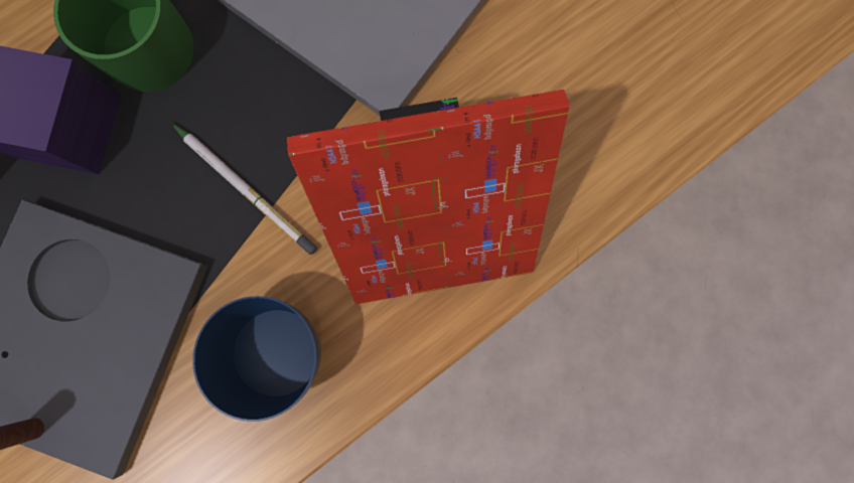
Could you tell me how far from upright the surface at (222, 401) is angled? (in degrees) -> 4 deg.
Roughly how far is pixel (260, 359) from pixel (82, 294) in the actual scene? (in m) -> 0.13 meters.
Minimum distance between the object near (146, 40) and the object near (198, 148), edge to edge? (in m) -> 0.03 meters.
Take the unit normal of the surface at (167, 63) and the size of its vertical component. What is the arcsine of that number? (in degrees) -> 2 deg.
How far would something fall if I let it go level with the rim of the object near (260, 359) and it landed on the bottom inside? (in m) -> 0.05 meters.
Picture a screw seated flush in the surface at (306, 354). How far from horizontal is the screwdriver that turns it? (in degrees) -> 90 deg.
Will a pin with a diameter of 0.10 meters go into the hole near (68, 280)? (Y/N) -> N.
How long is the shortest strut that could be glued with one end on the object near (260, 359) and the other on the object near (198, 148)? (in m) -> 0.04 meters.
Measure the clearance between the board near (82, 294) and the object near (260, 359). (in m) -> 0.03 meters.
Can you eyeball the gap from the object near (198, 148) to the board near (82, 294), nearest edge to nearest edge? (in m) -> 0.05 meters.
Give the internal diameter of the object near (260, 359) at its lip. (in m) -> 0.07 meters.
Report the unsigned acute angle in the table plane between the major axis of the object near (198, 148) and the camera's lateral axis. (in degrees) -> 42 deg.
